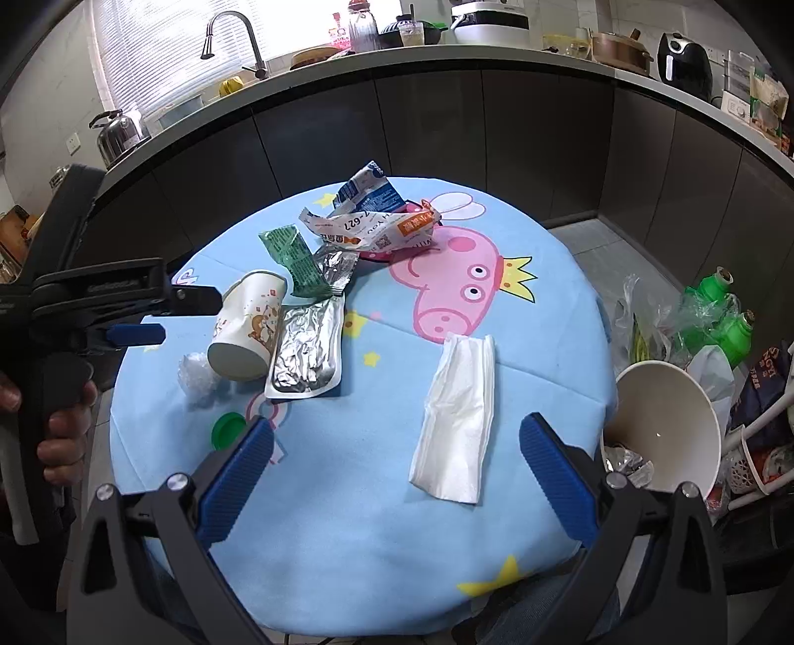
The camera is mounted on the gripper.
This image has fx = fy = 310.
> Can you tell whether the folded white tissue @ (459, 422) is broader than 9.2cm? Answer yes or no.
no
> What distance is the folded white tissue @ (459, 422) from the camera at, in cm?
18.0cm
